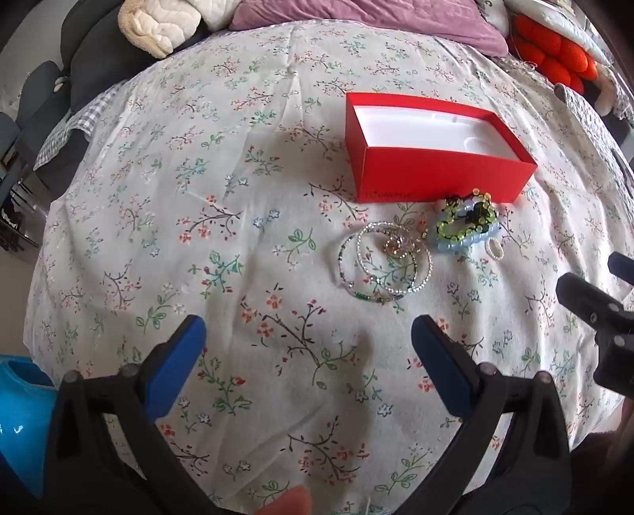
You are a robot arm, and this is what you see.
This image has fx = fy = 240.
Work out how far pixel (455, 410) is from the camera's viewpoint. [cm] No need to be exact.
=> 6 cm
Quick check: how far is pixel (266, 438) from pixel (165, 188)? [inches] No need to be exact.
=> 10 in
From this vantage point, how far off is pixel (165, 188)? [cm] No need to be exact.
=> 23 cm
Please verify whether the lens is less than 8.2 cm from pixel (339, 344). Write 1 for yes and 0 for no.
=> 0
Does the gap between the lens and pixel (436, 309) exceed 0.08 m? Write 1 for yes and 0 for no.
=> 1
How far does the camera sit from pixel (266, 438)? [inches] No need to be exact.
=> 5 in
